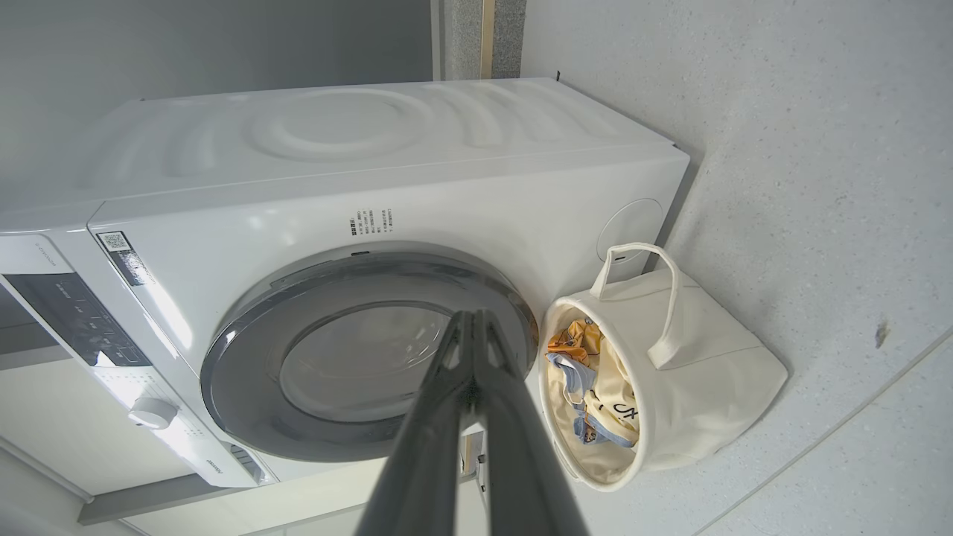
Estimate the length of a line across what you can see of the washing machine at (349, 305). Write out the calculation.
Physical size ≈ 66.3 cm
Edge pixels: (334, 87), (361, 460)
Size in pixels = sqrt((361 - 334)^2 + (460 - 87)^2) = 374 px
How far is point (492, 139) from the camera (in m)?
0.518
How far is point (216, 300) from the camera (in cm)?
42.4
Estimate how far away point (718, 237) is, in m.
0.515
